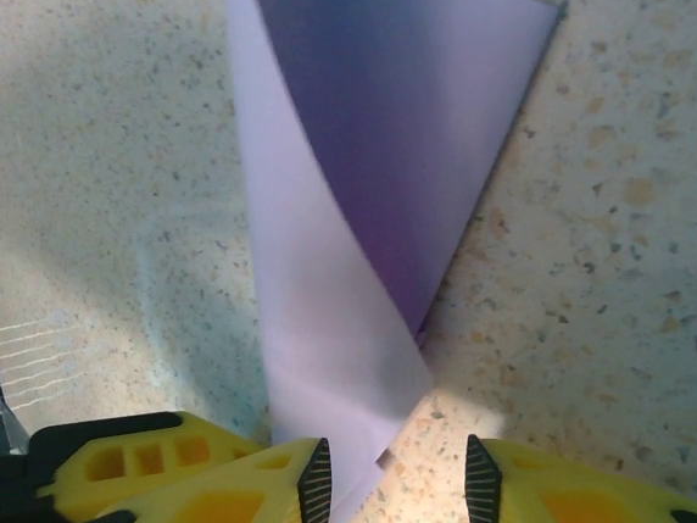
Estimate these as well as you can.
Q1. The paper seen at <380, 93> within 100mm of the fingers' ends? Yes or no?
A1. Yes

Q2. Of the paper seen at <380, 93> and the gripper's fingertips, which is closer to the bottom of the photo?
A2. The gripper's fingertips

